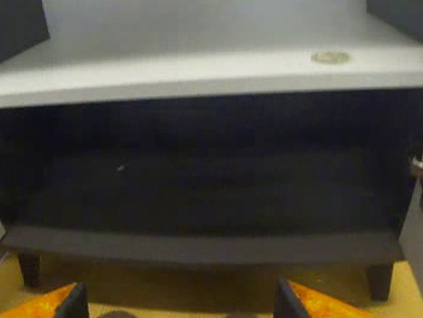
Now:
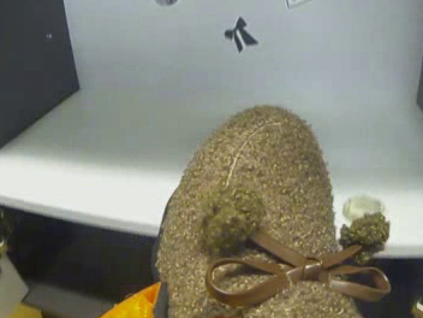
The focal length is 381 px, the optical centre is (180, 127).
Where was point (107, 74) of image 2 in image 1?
[75, 17]
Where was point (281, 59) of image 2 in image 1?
out of view
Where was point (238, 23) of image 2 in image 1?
out of view
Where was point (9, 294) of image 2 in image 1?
out of view
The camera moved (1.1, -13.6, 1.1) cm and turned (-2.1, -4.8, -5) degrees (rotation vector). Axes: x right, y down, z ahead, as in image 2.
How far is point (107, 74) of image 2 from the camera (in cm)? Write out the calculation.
In image 1: (75, 17)
Lens distortion: too large to triangulate
Estimated depth ≈ 55.4 cm
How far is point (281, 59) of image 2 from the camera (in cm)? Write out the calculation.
In image 1: out of view, so can't triangulate
Estimated depth ≈ 47.4 cm
